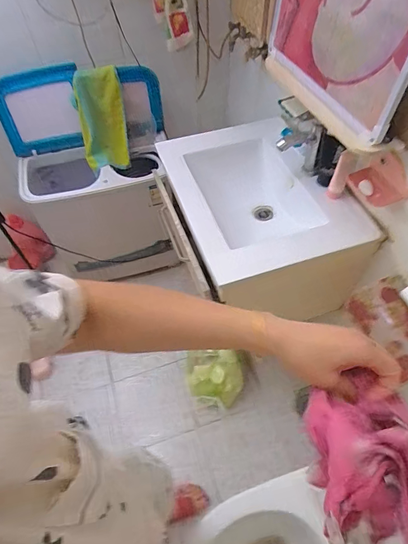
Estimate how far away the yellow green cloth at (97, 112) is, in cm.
119.6
